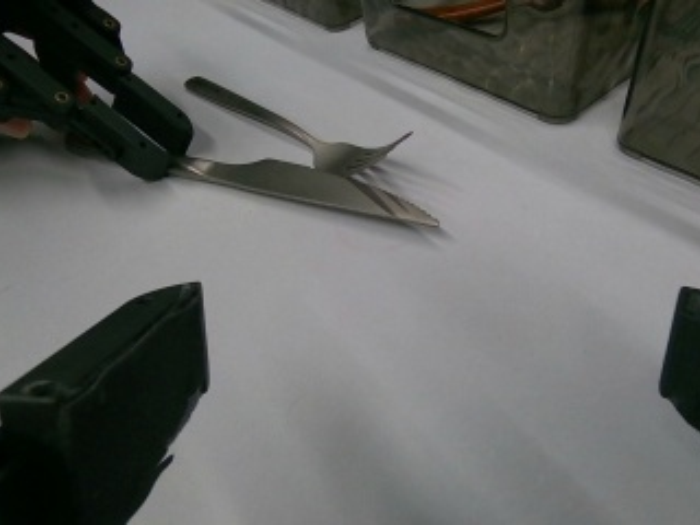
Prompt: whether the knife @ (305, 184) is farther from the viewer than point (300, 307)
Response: yep

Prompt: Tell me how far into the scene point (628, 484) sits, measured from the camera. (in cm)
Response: 11.2 cm

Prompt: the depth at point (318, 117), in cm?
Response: 25.2 cm

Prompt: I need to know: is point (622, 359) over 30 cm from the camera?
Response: nope

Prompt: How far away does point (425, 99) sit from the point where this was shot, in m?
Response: 0.241 m

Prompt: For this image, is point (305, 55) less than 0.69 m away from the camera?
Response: yep

